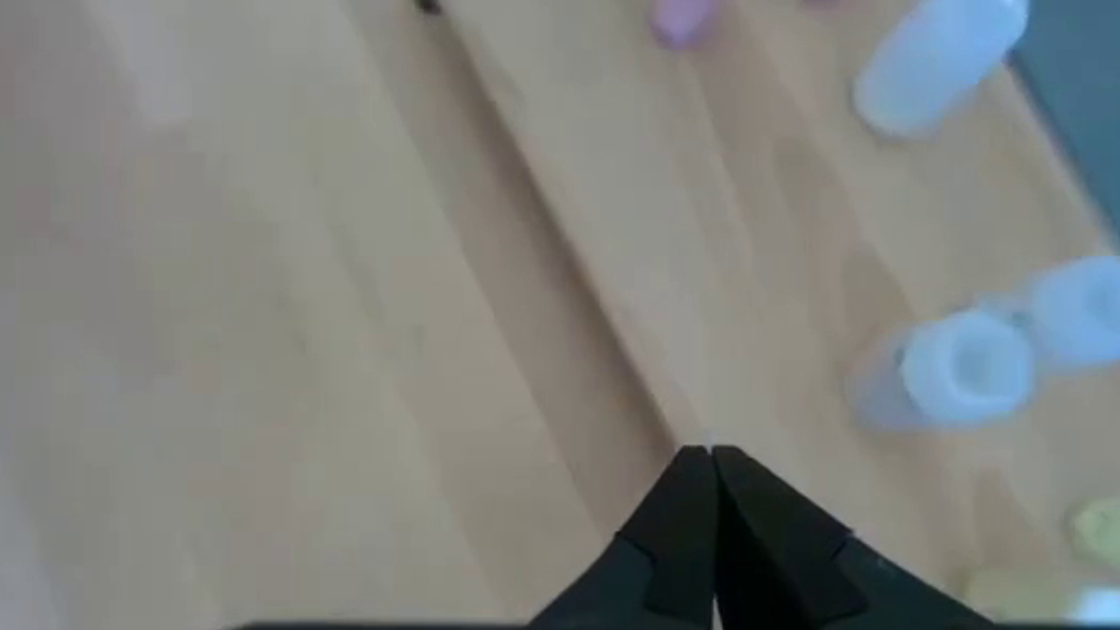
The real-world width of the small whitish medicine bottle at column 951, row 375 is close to 3 centimeters.
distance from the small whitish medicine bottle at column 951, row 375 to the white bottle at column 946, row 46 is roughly 11 centimeters
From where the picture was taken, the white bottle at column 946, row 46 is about 22 centimeters away.
